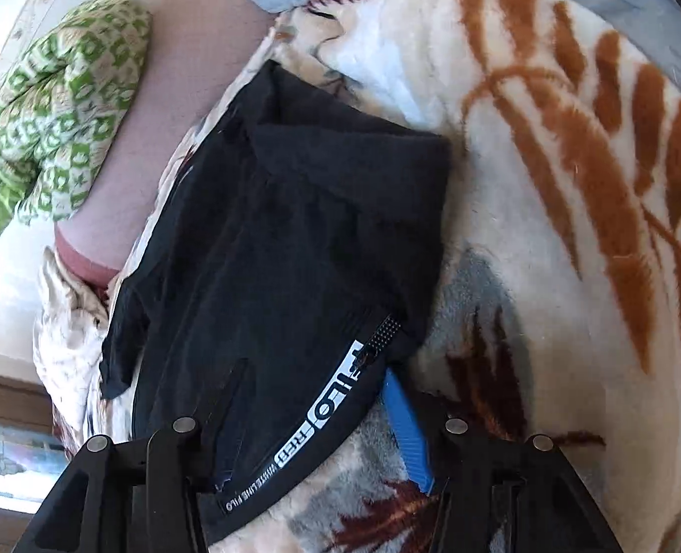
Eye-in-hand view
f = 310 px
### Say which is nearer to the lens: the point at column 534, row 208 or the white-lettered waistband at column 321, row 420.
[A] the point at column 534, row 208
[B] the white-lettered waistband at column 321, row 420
A

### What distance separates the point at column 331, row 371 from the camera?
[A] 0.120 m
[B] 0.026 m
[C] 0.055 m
A

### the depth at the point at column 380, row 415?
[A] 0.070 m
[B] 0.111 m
B

